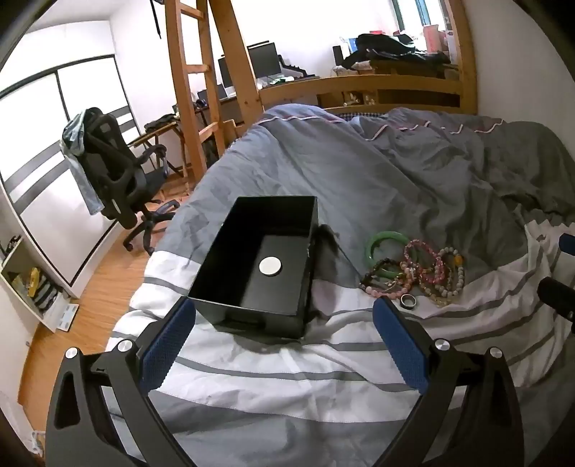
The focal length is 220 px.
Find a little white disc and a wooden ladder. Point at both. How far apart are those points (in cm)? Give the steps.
Little white disc: pixel (270, 265), depth ≈ 30.6 cm
Wooden ladder: pixel (182, 81), depth ≈ 51.4 cm
Offset in the image plane ≈ 61.5 cm
Depth offset = 51.4 − 30.6 = 20.8 cm
Distance = √(offset in the image plane² + depth offset²) = √(61.5² + 20.8²) = 64.9 cm
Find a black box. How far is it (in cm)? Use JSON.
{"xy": [230, 292], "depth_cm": 27.9}
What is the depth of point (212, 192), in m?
0.388
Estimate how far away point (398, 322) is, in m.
0.079
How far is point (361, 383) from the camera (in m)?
0.170
